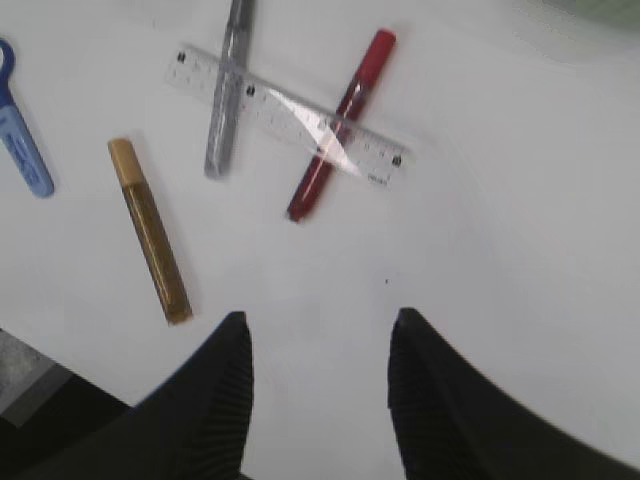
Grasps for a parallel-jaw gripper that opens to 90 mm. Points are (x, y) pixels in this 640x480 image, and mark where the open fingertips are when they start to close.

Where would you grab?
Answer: [[129, 239], [177, 221]]

